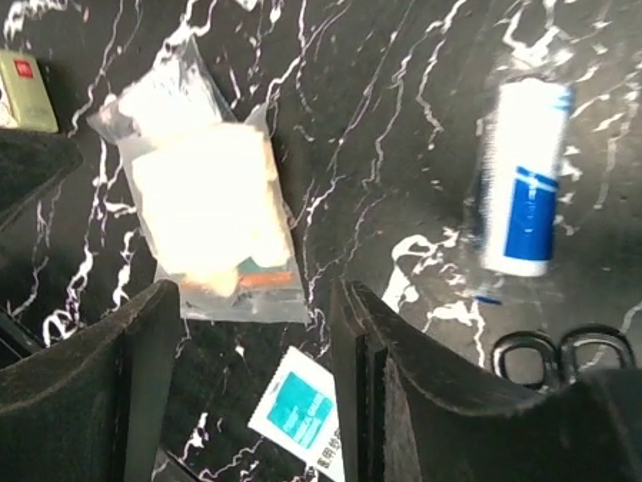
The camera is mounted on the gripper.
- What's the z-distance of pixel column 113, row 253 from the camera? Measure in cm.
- 37 cm
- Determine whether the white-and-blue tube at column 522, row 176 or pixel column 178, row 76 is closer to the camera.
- the white-and-blue tube at column 522, row 176
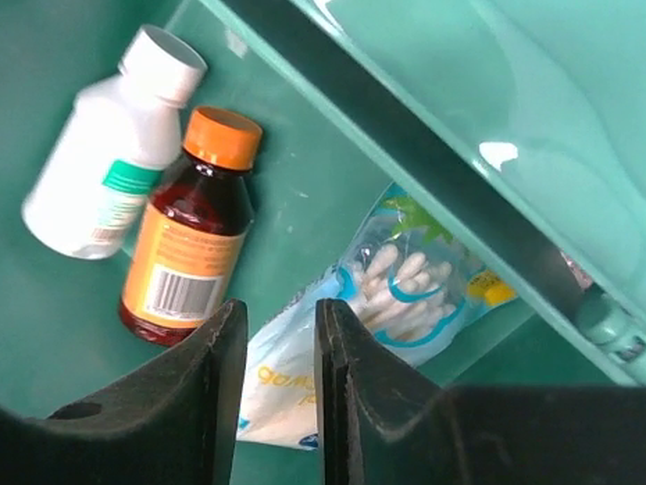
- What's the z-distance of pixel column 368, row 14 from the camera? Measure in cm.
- 11 cm
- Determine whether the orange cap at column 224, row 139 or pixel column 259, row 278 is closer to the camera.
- the orange cap at column 224, row 139
